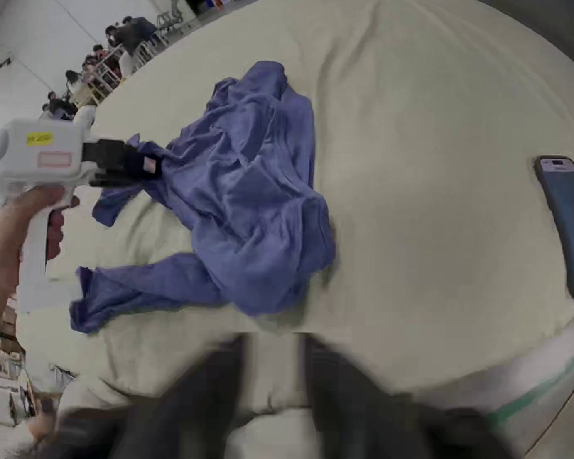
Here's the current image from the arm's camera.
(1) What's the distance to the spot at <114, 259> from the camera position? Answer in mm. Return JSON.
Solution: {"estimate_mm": 304}
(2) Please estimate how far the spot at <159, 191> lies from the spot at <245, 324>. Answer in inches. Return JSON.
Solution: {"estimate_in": 8.1}
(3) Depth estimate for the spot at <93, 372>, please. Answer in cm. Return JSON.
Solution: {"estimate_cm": 23.7}
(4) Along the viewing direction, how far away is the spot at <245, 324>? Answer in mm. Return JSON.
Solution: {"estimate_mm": 197}
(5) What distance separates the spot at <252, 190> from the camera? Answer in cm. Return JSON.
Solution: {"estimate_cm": 21.1}
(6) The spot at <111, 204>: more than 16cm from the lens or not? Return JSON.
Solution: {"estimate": true}
